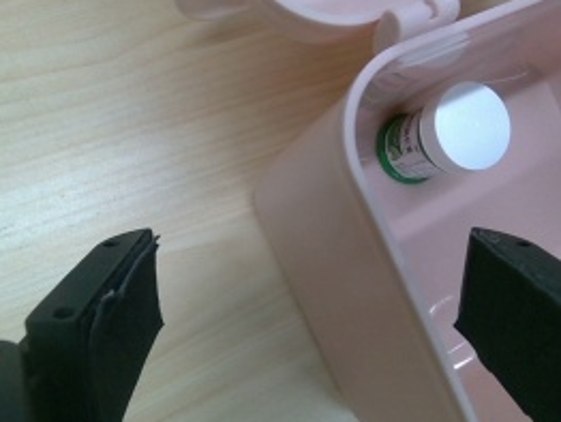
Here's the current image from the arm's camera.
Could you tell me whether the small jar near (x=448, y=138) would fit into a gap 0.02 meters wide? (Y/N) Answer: N.
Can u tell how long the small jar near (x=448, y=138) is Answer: 6.3 centimeters.
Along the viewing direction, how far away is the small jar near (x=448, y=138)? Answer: 20.1 centimeters.
